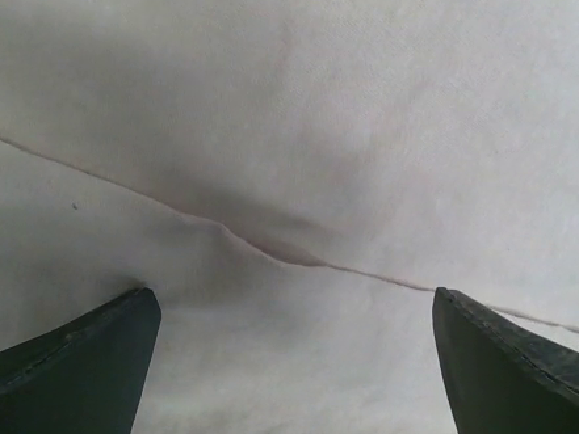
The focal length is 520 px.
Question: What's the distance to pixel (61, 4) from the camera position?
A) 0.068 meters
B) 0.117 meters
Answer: B

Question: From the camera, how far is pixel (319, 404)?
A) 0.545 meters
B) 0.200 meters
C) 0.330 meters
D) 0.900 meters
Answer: B

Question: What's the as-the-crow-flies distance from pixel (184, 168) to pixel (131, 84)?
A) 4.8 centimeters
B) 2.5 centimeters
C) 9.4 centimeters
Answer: B

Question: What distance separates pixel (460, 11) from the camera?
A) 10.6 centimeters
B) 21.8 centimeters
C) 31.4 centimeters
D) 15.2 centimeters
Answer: D

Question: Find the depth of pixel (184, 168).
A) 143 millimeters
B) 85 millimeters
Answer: A

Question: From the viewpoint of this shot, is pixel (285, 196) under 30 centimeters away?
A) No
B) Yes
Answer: B

